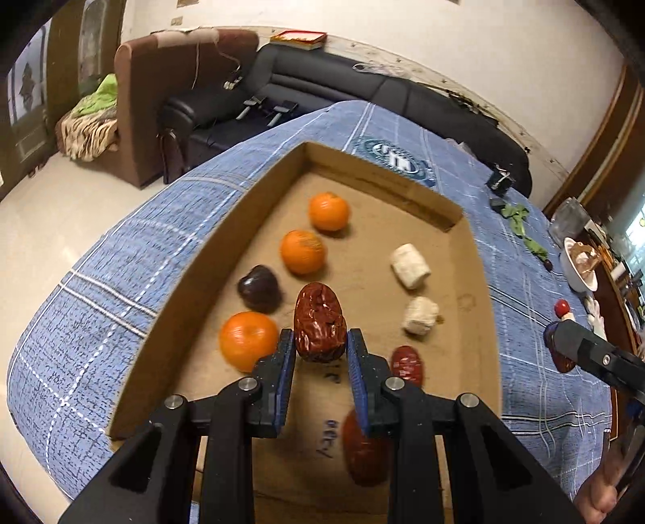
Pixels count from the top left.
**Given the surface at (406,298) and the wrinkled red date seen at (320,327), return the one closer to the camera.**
The wrinkled red date seen at (320,327).

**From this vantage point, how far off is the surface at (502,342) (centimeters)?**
It's 20.2 cm away.

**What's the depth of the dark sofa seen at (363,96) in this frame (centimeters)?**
Estimated at 107.9 cm.

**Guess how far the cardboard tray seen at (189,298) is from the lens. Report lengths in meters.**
Around 0.123 m.

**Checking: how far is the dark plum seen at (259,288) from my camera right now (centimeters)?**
14.5 cm from the camera.

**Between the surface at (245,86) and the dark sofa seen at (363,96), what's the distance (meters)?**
About 0.726 m.

